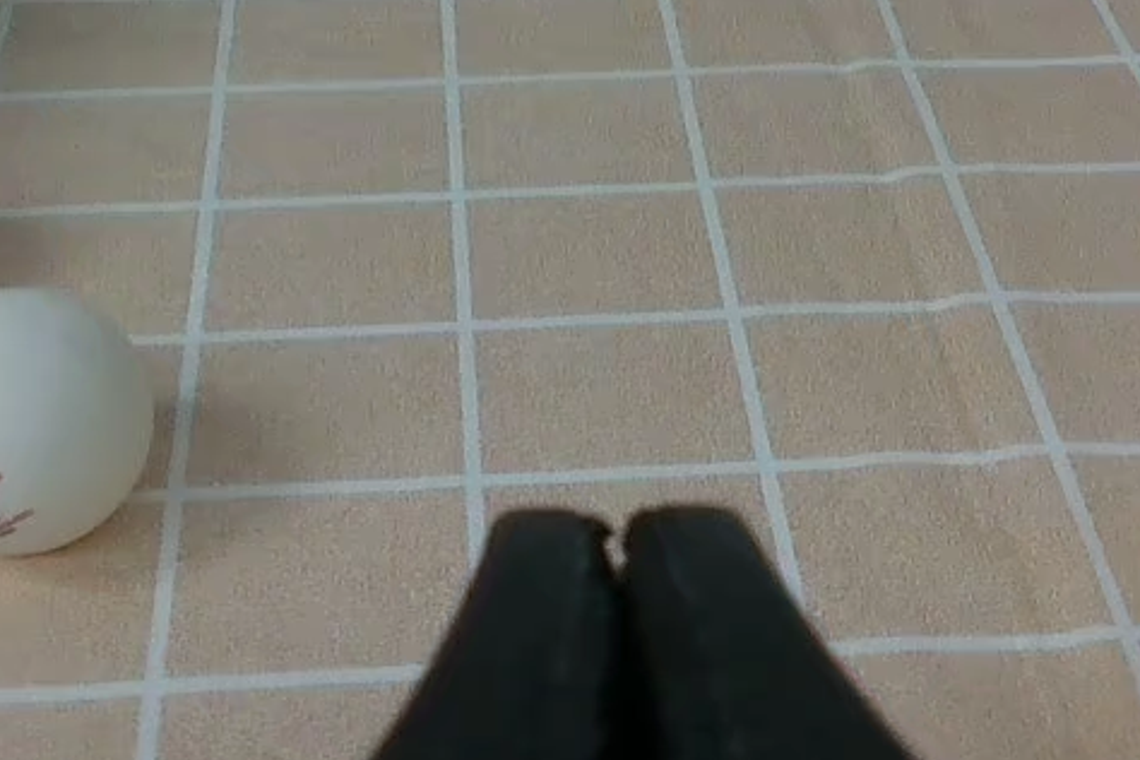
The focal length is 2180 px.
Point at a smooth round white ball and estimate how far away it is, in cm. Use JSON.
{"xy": [22, 393], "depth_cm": 31.8}
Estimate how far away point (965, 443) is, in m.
0.360
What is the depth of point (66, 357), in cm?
32.4
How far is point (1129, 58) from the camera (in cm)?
46.0
